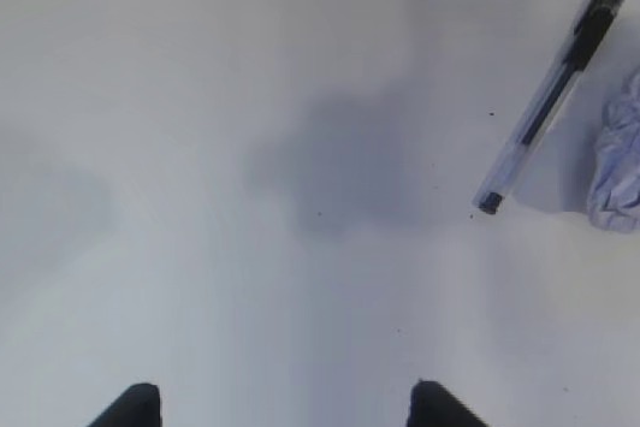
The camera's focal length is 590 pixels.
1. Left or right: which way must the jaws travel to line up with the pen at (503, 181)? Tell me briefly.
From the hand's current position, the pen at (503, 181) is to the right.
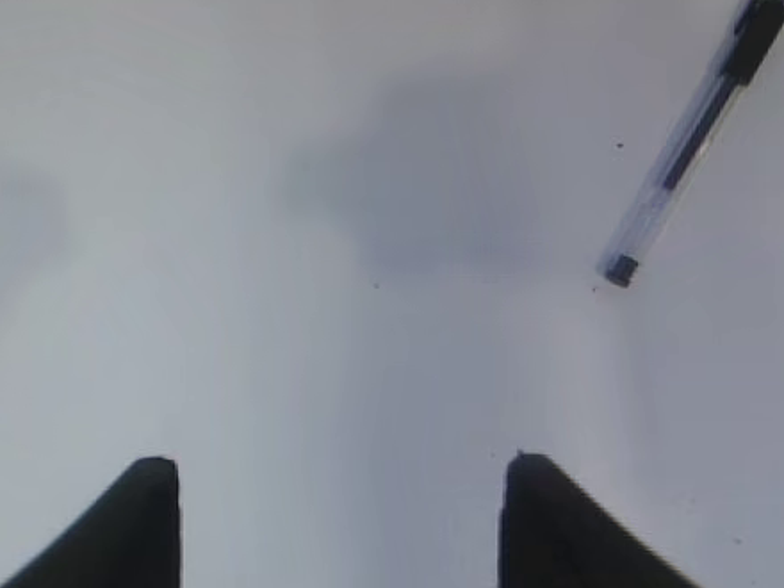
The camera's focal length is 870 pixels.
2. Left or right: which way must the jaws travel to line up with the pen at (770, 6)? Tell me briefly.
From the hand's current position, the pen at (770, 6) is to the right.
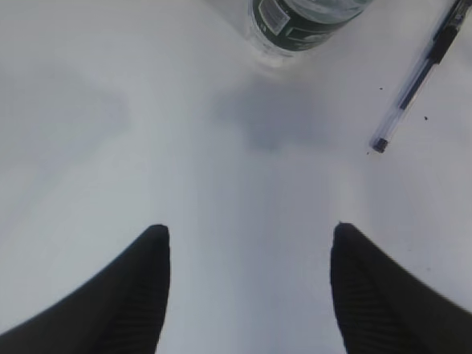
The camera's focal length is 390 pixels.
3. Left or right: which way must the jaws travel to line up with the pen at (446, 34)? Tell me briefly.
From the hand's current position, the pen at (446, 34) is to the right.
